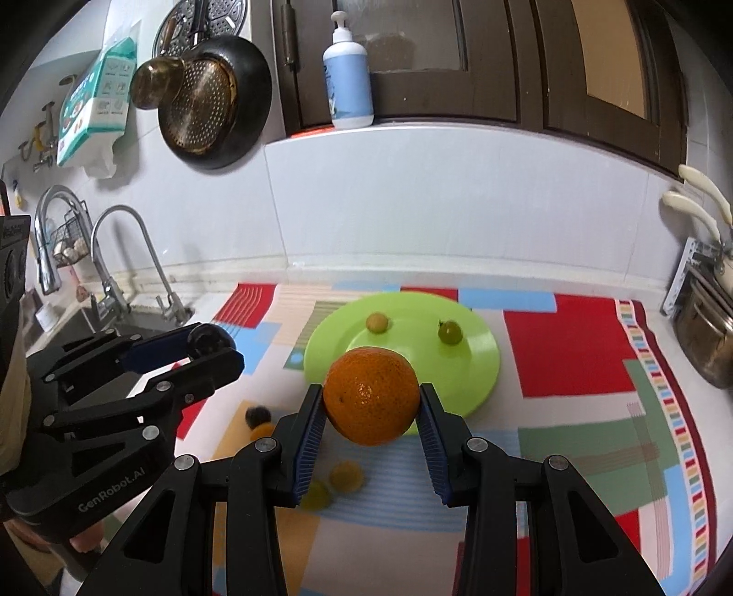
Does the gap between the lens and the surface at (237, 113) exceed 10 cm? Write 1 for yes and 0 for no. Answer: 1
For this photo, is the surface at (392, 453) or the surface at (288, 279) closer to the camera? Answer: the surface at (392, 453)
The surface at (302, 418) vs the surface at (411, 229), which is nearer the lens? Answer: The surface at (302, 418), I think.
